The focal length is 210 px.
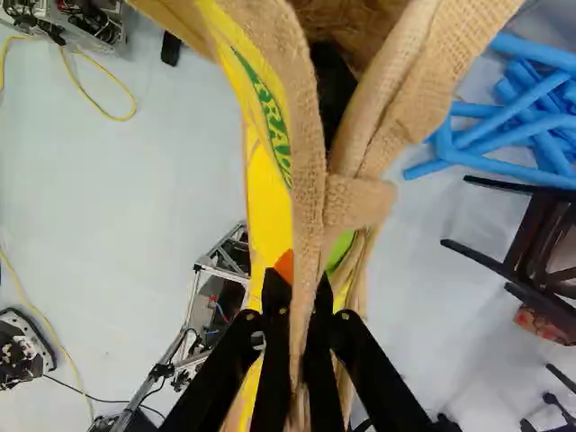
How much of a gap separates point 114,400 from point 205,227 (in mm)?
1656

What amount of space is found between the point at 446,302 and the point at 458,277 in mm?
178

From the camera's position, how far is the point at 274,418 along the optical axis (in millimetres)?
81

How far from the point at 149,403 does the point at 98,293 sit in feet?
3.10

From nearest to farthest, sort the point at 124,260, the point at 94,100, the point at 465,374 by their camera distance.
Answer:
the point at 94,100 → the point at 124,260 → the point at 465,374

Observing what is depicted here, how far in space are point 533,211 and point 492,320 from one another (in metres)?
0.97

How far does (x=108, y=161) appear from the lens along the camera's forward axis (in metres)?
1.13

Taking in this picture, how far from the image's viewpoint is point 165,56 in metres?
0.96

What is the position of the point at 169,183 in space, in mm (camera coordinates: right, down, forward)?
(-682, -222, 1158)

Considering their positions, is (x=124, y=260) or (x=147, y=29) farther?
(x=124, y=260)

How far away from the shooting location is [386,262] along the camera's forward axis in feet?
4.09

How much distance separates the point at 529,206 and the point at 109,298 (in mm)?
2207

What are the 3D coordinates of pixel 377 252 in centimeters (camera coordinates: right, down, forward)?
(46.4, 16.0, 122.7)

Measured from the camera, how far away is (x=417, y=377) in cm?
147.1

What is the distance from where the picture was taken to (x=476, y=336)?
1381mm

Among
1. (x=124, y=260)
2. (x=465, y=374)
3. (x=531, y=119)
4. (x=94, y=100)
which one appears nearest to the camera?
(x=531, y=119)

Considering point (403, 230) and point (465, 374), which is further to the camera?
point (465, 374)

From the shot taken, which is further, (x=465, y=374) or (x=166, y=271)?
(x=465, y=374)

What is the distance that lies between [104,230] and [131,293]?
42.2 centimetres

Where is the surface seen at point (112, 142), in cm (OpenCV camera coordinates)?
(-95.9, -42.6, 110.6)

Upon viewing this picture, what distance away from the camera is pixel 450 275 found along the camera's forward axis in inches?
49.71

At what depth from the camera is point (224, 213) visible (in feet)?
3.93

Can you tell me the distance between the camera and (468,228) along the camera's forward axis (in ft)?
3.87
